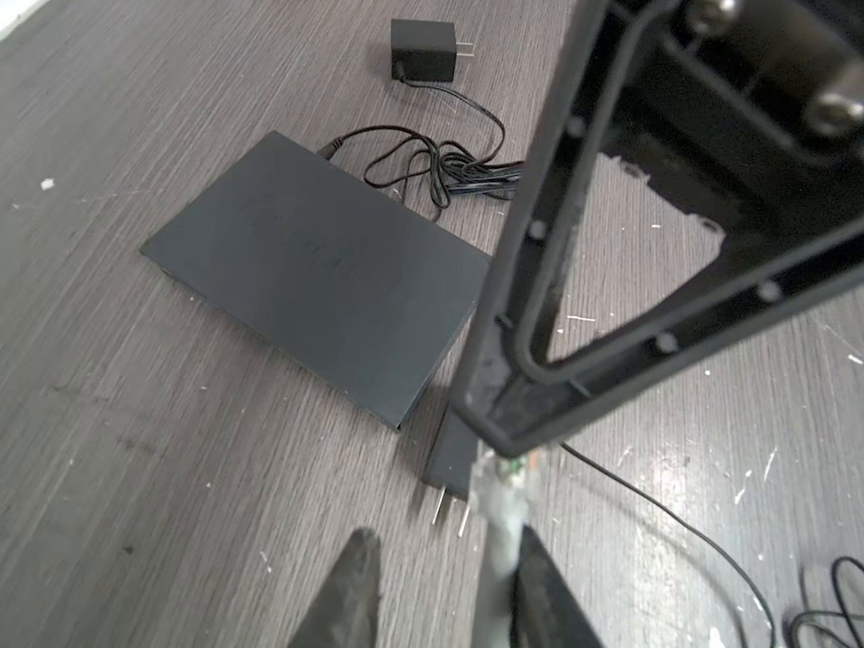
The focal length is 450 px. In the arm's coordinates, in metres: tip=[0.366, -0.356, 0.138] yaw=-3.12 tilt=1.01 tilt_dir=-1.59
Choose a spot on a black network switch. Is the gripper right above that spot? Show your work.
Black network switch: pixel (317, 271)
Where the gripper would land: (419, 573)
Error right in the picture ~ -0.056 m
Error up in the picture ~ 0.129 m
Picture right, in the arm's axes = (cos(yaw), sin(yaw)) = (cos(-3.12), sin(-3.12)) = (-1.000, -0.022)
Picture up, in the arm's axes = (-sin(yaw), cos(yaw)) = (0.022, -1.000)
Move = error right * picture right + error up * picture up = -0.056 * (-1.000, -0.022) + 0.129 * (0.022, -1.000) = (0.059, -0.128) m
Goal = tip + move = (0.366, -0.356) + (0.059, -0.128) = (0.425, -0.484) m
Length of the move = sqrt(0.059**2 + (-0.128)**2) = 0.141 m
Lined up (within 0.02 m)? 0.141 >= 0.02, so no
